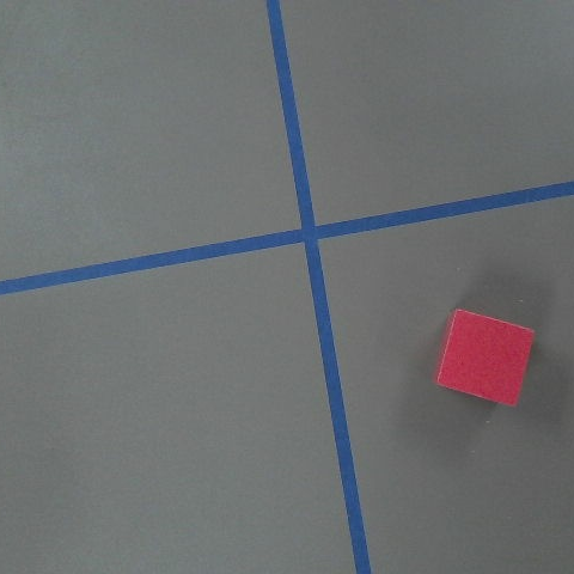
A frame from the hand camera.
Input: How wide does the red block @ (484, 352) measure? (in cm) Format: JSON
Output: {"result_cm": 5.2}
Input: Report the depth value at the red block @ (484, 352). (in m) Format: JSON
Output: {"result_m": 0.348}
